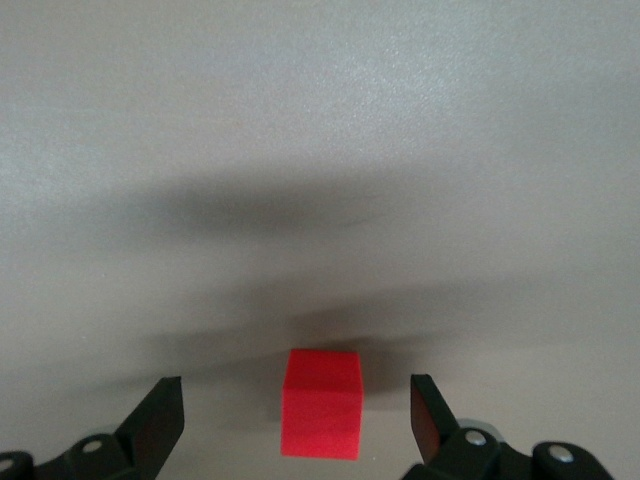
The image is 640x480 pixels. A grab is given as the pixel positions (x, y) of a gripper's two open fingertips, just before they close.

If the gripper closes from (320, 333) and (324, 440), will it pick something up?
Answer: Yes

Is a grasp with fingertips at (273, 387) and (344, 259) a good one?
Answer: No

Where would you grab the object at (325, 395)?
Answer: [[265, 388], [379, 392]]

